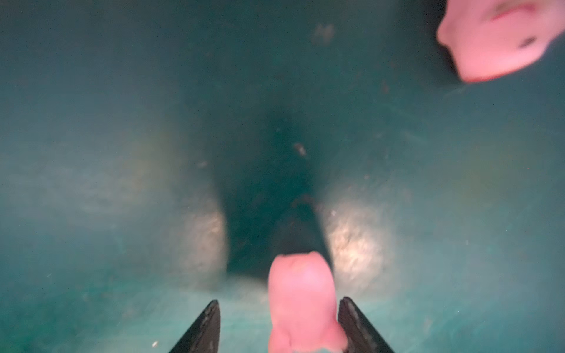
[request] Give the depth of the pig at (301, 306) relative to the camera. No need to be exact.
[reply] approximately 9 cm
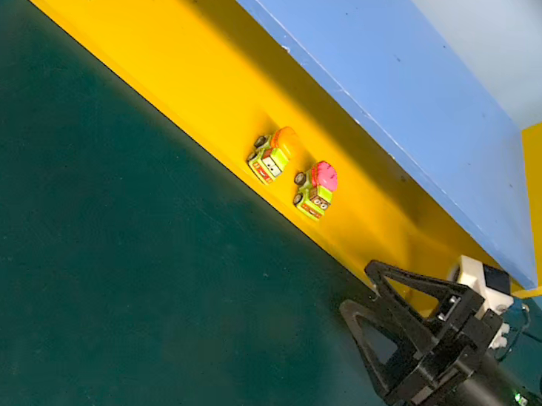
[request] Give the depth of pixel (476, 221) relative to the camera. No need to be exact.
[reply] approximately 45 cm
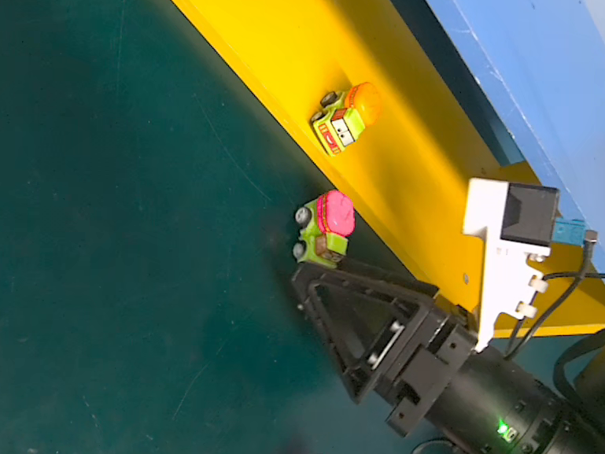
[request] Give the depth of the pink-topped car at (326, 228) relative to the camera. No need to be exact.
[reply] approximately 35 cm
